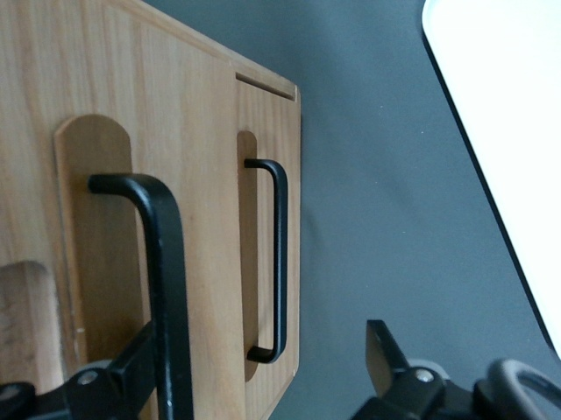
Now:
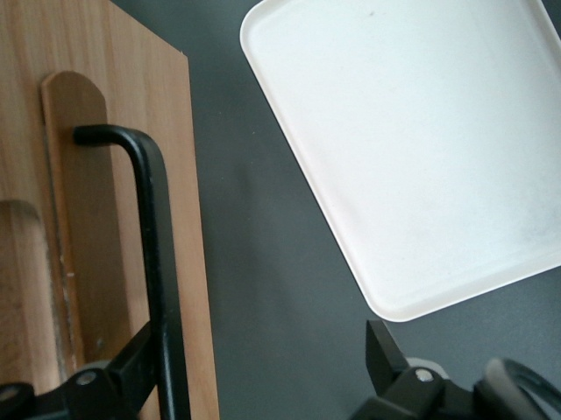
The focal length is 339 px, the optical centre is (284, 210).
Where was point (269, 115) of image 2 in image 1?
[447, 112]
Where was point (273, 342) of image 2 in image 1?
hidden
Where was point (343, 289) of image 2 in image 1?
[518, 328]
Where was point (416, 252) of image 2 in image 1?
out of view
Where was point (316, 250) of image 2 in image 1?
[487, 278]
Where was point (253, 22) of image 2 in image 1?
out of view
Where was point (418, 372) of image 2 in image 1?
on the gripper
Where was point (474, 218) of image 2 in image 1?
out of view
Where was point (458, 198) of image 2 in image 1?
out of view
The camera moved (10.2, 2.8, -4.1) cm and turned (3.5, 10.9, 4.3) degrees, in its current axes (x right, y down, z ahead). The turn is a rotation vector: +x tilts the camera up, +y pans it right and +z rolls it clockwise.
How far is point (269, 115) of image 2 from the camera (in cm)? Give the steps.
In image 1: (447, 112)
Lens distortion: small
Corrected for the turn = (447, 112) rotated by (-3.5, -10.9, -4.3) degrees = (365, 131)
Shift in x = 365 - 269 = 96 px
Pixels from centre = 365 - 284 = 81 px
Depth = (focal length · move right - pixels from centre · move ahead) / shift = (339 · 10.2 - 81 · (-4.1)) / 96 = (3457.8 - (-332.1)) / 96 = 3789.9 / 96 = 39.5 cm
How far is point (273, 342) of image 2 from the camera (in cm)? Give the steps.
In image 1: hidden, so can't triangulate
Depth by eye ≈ 42.3 cm
